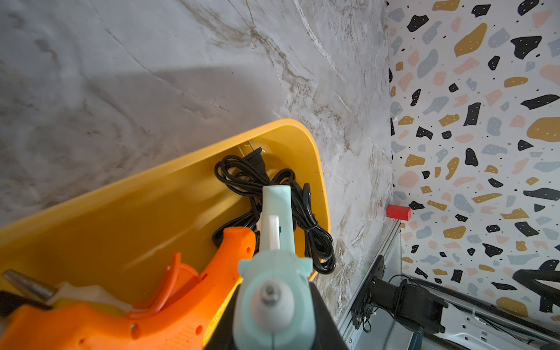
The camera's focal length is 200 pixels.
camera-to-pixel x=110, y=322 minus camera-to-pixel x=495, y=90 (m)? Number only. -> -0.368
